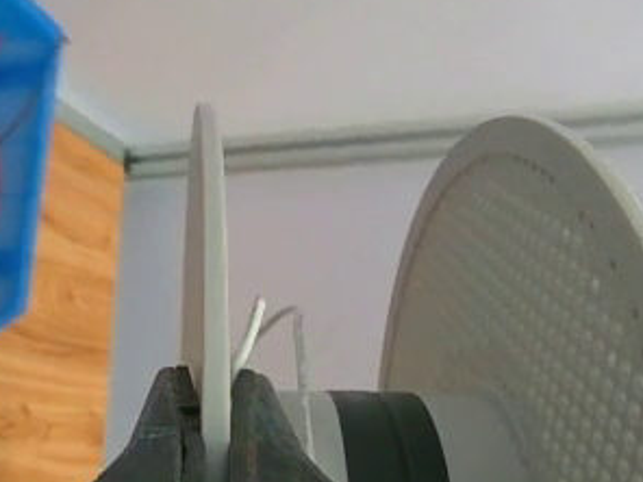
Of point 250,224 and point 446,391, the one in front from the camera's view is point 446,391.
The estimated distance from point 250,224 to point 46,207 is 24.1 centimeters.
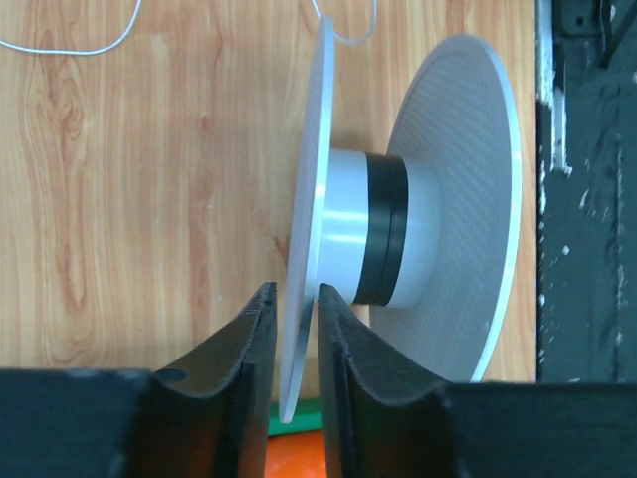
Of point 327,203 and point 410,28, the one in front from the camera's view is point 327,203.
The estimated distance from point 25,232 to point 327,203 is 25.3 centimeters.
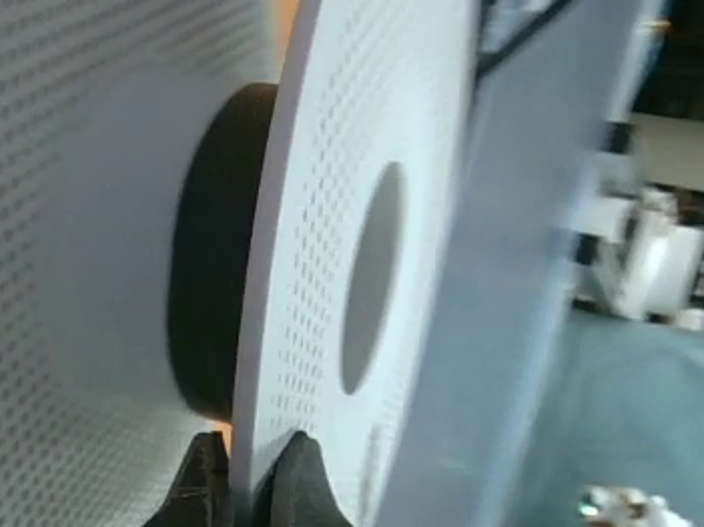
Of point 55,403 and point 301,415, the one in front from the camera's view is point 301,415.
The estimated distance from point 55,403 to point 59,183 is 4.9 centimeters.
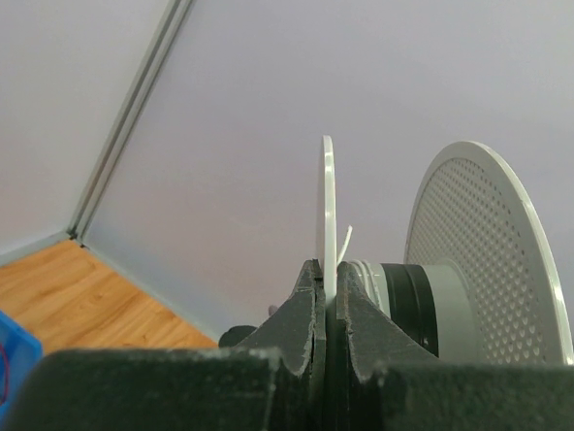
Of point 77,100 and point 164,298, the one in front from the camera's view is point 77,100.
The estimated distance from point 61,310 to point 159,96 is 44.8 centimeters.
